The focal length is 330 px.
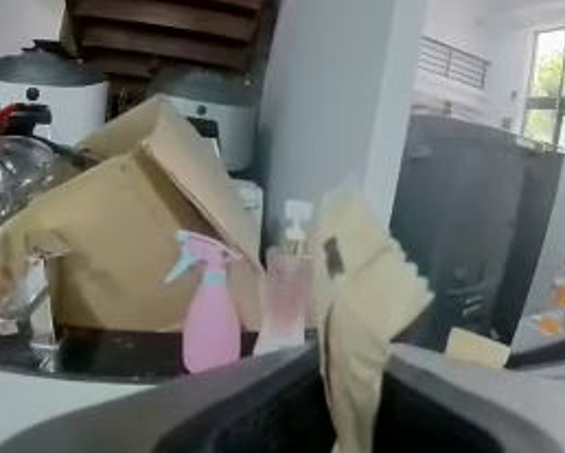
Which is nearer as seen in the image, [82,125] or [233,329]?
[233,329]

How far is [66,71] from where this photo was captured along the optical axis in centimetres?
122.2

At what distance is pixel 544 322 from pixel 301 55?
1.53 meters

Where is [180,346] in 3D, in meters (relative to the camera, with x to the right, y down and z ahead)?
(-0.169, 0.197, 0.537)

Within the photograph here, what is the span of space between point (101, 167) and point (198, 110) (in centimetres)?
108.0

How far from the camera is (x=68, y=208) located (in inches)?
17.99

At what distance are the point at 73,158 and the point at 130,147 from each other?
15.8cm

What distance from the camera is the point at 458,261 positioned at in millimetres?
1006

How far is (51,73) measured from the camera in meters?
1.17

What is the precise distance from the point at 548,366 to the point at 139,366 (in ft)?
1.69

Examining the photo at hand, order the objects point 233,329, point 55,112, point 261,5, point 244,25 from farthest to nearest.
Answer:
point 244,25 → point 261,5 → point 55,112 → point 233,329

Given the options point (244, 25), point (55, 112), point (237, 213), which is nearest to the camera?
point (237, 213)

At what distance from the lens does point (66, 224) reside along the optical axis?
1.528 ft

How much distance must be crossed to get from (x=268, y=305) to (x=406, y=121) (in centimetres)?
57.9

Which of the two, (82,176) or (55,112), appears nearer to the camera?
(82,176)

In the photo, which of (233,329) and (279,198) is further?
(279,198)

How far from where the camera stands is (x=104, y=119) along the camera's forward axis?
153.4 centimetres

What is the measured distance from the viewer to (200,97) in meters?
1.41

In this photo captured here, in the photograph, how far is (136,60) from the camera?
2308 mm

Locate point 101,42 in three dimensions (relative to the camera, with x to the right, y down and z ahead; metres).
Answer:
(-1.377, -1.293, 2.123)

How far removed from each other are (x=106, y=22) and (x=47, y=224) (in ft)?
7.73

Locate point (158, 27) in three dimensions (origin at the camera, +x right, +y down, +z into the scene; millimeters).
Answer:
(-924, -1370, 2074)

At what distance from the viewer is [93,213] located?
1.516 ft
